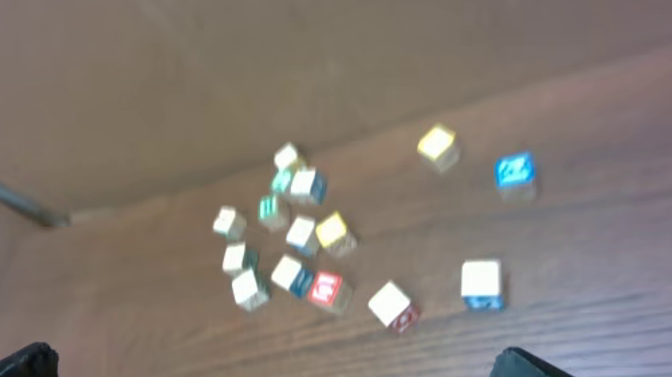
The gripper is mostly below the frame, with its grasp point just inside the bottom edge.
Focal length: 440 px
Where does the white cube at pixel (303, 239) sit, left or right, with respect to the gripper?
Right.
Tell me the along-axis distance from the gripper's tips to the white cube at pixel (303, 239).
364 mm.
Along the gripper's axis, how far is the blue-marked cube at pixel (514, 168) ahead of the jaws?
309 mm.
Would you say the blue-marked cube at pixel (514, 168) is left or right of the gripper?
Right.
